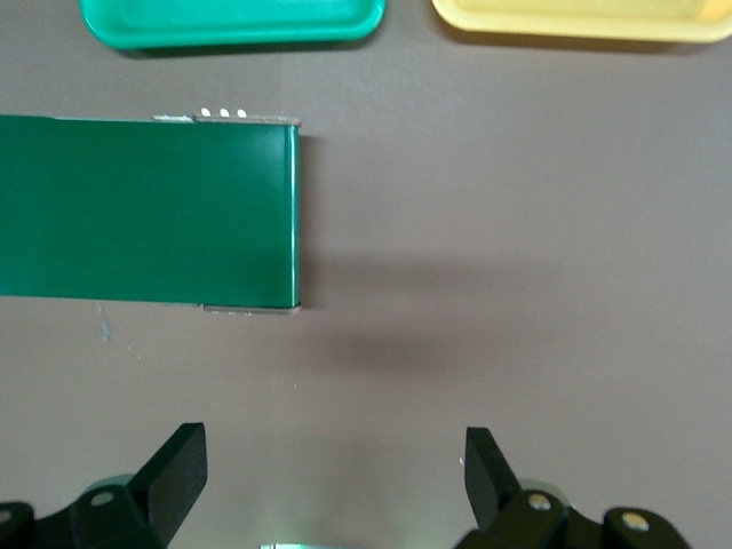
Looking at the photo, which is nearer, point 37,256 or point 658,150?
point 37,256

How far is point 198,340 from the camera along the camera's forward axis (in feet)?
1.52

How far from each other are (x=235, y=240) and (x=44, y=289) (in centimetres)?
17.3

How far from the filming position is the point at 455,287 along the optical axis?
444mm

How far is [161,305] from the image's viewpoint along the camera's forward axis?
455 mm

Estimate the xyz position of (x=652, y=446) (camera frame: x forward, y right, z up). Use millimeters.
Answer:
(486, 314, -189)

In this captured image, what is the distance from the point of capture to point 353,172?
0.42 meters

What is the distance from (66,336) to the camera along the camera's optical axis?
18.31 inches

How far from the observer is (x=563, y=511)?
10.2 centimetres

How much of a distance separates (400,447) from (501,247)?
24.6 cm

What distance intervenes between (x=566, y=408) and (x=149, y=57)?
54.1 cm

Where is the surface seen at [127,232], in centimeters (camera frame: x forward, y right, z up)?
(36.4, -19.9, 3.6)

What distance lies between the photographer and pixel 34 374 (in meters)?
0.48

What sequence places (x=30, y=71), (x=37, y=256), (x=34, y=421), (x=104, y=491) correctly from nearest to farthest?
(x=104, y=491)
(x=37, y=256)
(x=30, y=71)
(x=34, y=421)

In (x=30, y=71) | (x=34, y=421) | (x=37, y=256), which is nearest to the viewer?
(x=37, y=256)

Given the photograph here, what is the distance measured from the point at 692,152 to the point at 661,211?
2.25 inches

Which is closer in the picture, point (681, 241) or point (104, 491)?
point (104, 491)

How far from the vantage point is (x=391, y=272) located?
1.449 feet

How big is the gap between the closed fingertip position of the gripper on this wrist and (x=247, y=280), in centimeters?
23.5

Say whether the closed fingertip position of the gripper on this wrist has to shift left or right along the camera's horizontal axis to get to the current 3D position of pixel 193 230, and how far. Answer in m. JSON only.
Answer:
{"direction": "left", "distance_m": 0.133}

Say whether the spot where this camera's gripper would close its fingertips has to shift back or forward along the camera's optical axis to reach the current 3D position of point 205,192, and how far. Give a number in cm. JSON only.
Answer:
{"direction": "forward", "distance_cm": 19.2}

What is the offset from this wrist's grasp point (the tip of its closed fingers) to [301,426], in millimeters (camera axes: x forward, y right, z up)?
(323, -64, -105)

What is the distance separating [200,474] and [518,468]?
1.451 feet

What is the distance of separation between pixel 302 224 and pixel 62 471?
1.345 ft

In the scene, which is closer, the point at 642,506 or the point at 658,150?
the point at 658,150

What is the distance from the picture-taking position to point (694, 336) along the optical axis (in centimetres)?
45.1

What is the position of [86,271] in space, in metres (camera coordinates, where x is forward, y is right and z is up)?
(0.372, -0.239, 0.004)
